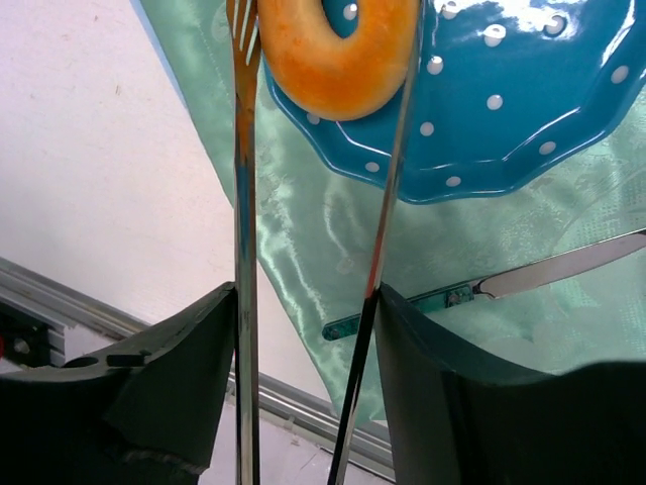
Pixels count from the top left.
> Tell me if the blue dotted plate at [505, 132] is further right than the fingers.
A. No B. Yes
B
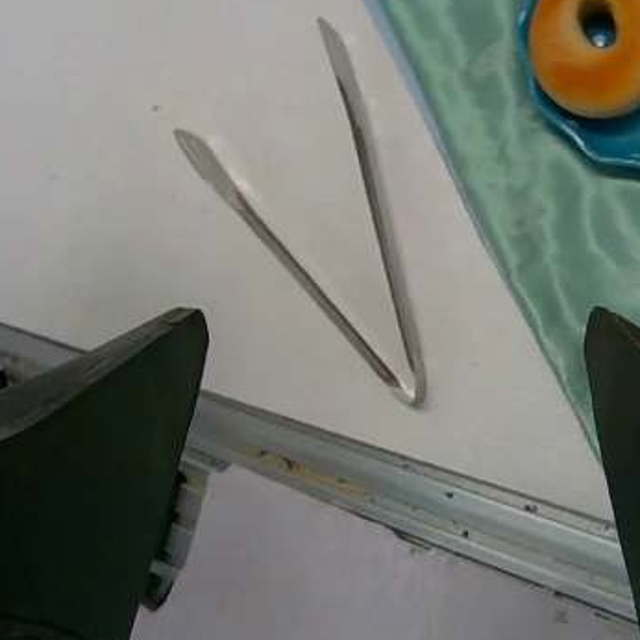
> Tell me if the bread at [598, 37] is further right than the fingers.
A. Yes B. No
A
